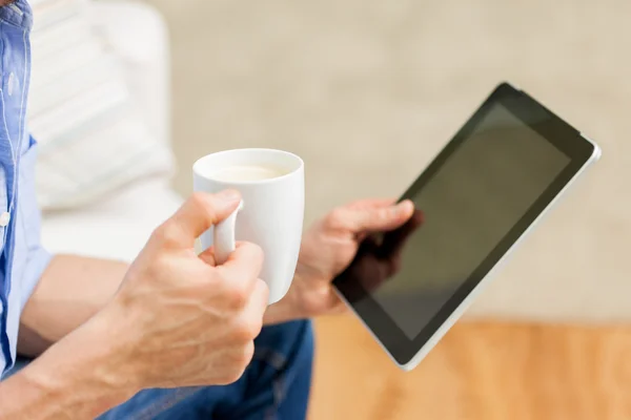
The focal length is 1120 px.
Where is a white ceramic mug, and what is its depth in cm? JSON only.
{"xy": [258, 210], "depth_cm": 74.1}
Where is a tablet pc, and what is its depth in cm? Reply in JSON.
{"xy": [462, 222], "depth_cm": 91.1}
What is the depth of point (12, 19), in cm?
83.0
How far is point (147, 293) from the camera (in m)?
0.749
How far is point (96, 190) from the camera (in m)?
1.224
